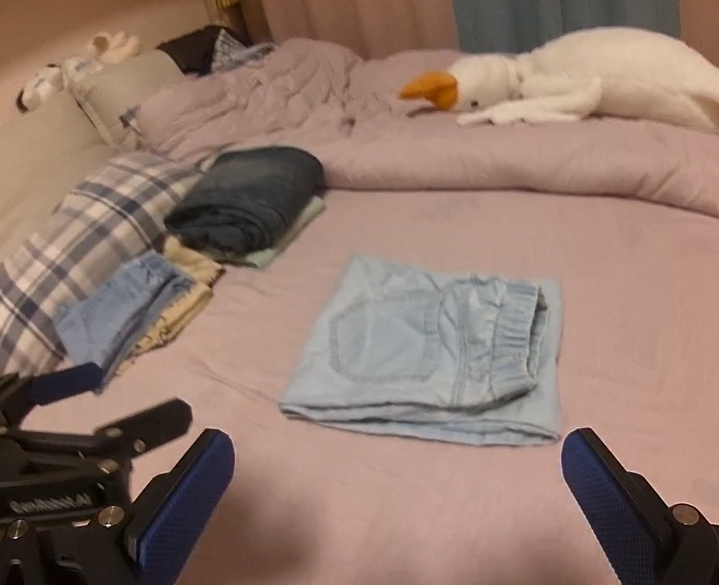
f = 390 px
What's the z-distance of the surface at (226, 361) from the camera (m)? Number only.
0.410
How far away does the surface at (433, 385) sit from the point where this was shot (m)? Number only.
0.294
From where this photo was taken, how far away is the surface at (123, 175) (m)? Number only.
0.658
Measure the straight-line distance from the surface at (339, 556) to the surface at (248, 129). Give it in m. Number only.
0.850
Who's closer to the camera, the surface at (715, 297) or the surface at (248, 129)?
surface at (715, 297)
